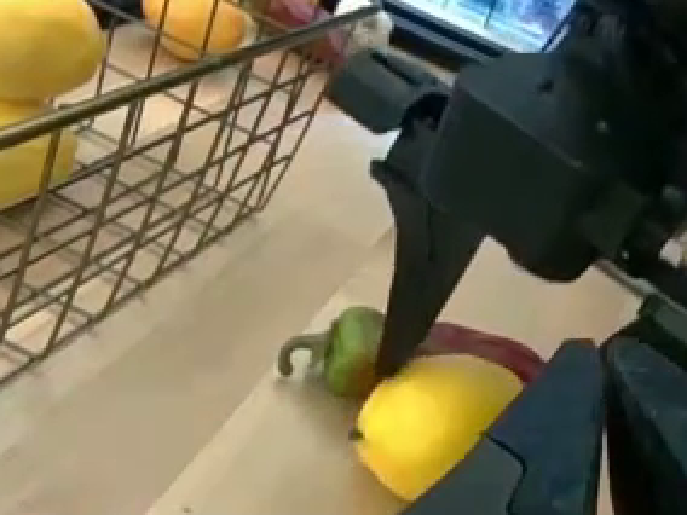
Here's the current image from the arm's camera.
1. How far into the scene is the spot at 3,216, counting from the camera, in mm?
369 mm
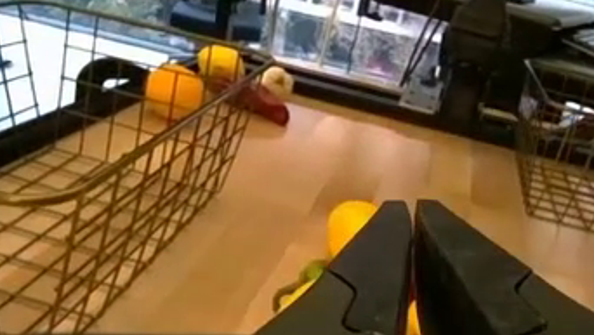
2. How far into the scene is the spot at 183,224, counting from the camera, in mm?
437 mm
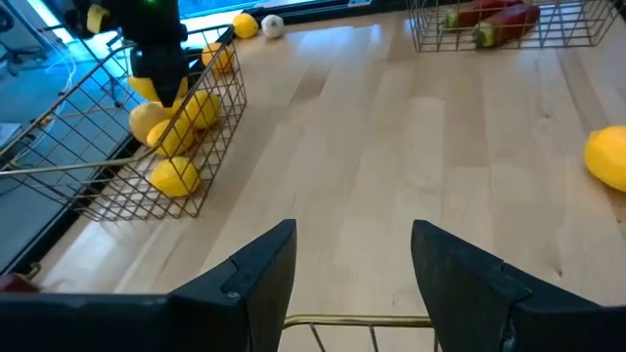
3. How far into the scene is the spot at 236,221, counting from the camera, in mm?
369 mm
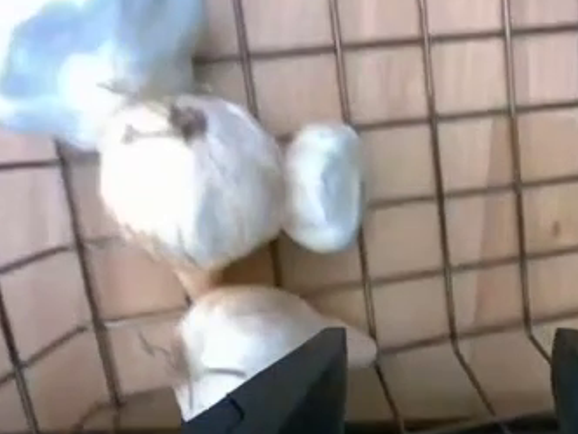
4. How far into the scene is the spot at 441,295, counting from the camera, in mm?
195 mm
